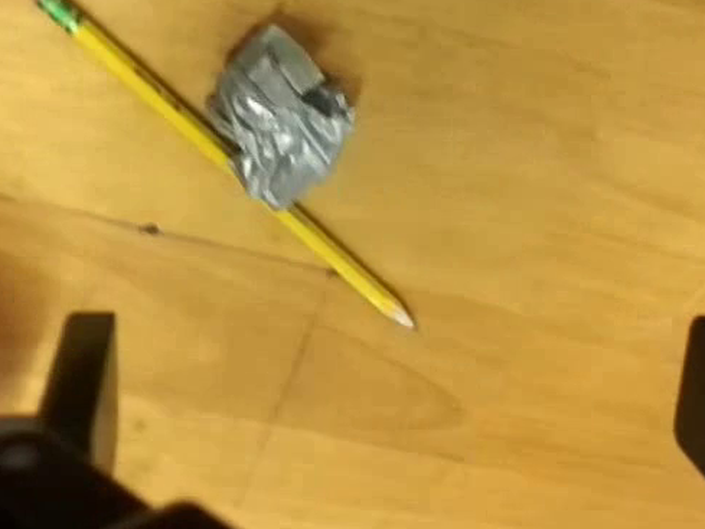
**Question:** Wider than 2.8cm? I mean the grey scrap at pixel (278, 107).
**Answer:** Yes

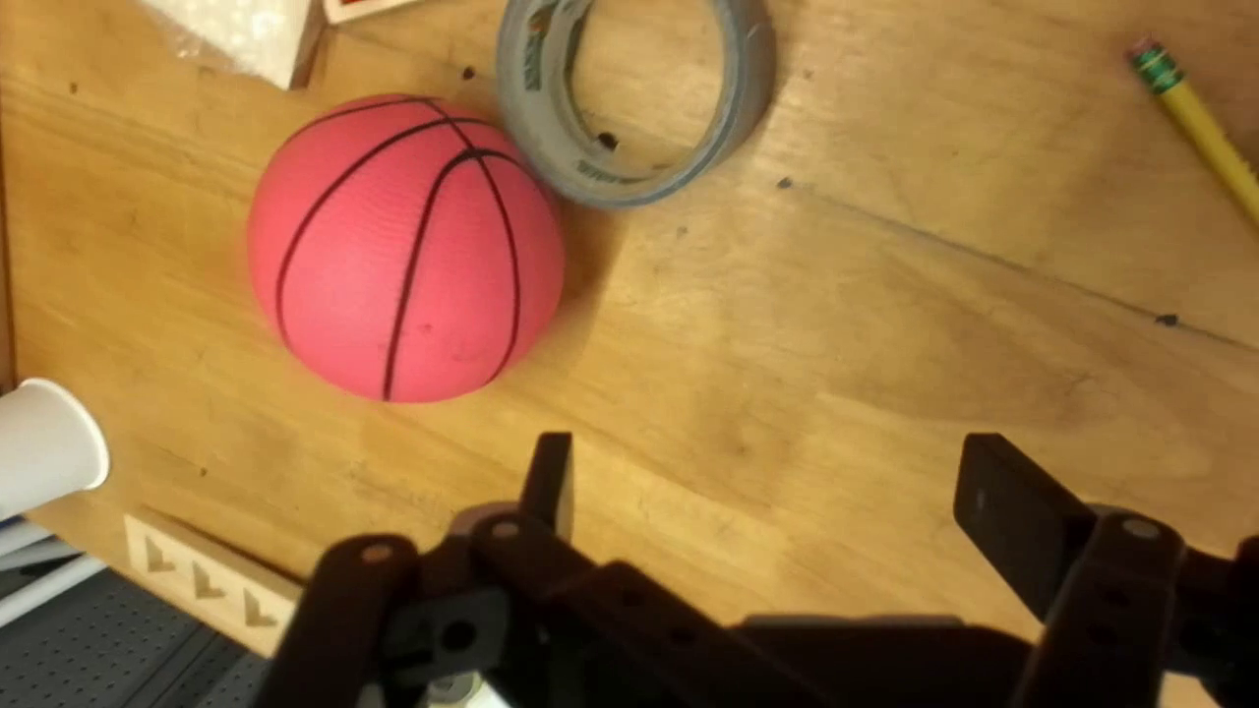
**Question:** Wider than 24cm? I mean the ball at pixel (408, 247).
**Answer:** No

